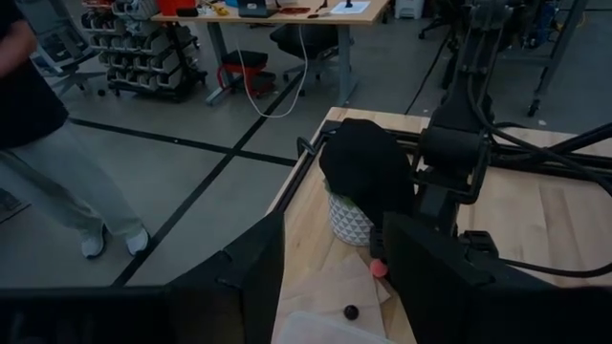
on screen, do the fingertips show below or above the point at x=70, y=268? above
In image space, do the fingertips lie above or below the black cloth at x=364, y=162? below
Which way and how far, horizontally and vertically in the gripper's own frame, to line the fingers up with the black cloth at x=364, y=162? right: 0.085 m and down: 0.106 m
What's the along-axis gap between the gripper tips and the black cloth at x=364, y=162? 0.411 m
